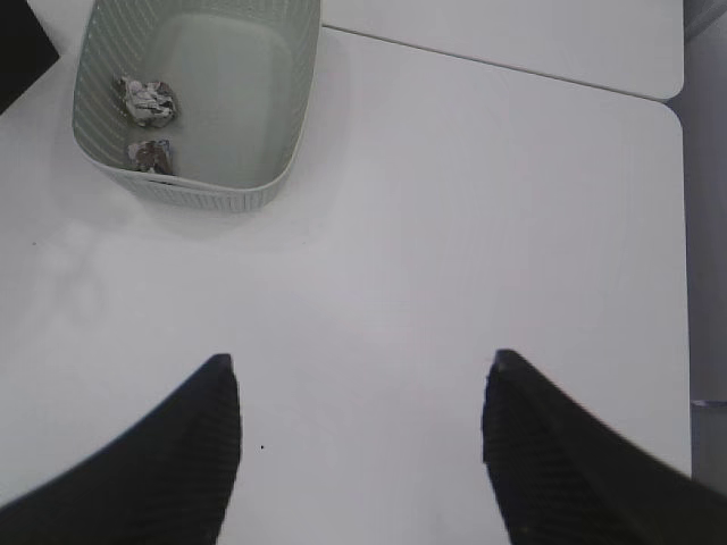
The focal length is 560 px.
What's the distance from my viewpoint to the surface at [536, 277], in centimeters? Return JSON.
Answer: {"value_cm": 49.6}
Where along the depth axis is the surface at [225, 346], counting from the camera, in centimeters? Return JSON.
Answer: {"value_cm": 43.6}
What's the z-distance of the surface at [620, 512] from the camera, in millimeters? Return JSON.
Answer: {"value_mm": 64}
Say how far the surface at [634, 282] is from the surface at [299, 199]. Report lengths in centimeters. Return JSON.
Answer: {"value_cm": 31.2}
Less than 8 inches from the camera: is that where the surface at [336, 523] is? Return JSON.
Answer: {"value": false}
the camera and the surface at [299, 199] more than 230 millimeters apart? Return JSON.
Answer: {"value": true}
